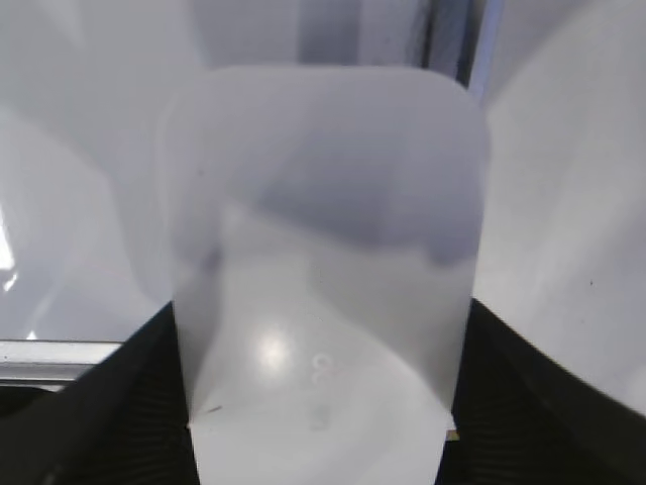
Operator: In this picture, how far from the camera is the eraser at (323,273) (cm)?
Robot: About 10.1 cm
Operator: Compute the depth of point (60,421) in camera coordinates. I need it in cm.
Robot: About 7.0 cm
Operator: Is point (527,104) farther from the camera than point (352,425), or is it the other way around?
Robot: Point (527,104)
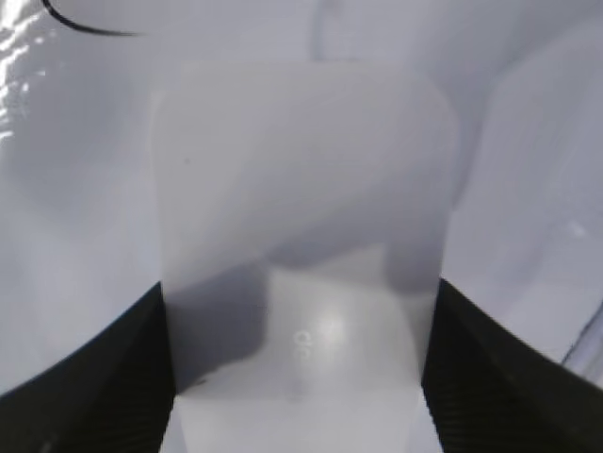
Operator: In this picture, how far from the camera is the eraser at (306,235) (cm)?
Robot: About 9.8 cm
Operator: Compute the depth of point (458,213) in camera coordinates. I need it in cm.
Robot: About 21.0 cm
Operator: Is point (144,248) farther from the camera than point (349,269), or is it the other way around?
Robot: Point (144,248)
